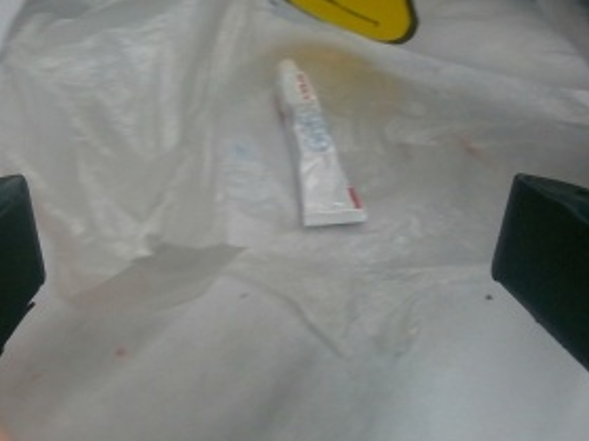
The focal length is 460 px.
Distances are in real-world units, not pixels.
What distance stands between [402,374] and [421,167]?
0.134 meters

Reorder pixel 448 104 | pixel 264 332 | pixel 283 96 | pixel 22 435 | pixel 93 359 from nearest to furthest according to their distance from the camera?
pixel 22 435 → pixel 93 359 → pixel 264 332 → pixel 283 96 → pixel 448 104

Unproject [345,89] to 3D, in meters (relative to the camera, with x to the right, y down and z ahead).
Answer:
(0.034, -0.092, 0.326)

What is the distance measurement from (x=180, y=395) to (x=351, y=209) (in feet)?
0.429

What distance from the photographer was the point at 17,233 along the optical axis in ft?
0.233

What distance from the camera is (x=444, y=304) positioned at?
0.233 meters

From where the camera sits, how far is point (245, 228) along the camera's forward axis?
0.240 m

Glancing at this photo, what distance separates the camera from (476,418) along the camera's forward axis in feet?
0.658

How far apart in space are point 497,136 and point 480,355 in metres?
0.165

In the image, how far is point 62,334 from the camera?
188 mm

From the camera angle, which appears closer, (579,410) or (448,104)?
(579,410)

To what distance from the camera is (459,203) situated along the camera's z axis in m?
0.277

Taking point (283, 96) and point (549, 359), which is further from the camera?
point (283, 96)

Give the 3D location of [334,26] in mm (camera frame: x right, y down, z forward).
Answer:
(31, -154, 367)

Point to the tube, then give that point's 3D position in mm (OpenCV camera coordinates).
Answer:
(315, 146), at (11, -43, 271)

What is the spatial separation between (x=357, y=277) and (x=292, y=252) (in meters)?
0.035

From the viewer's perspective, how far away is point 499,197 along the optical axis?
11.28 inches

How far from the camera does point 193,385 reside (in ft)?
0.614
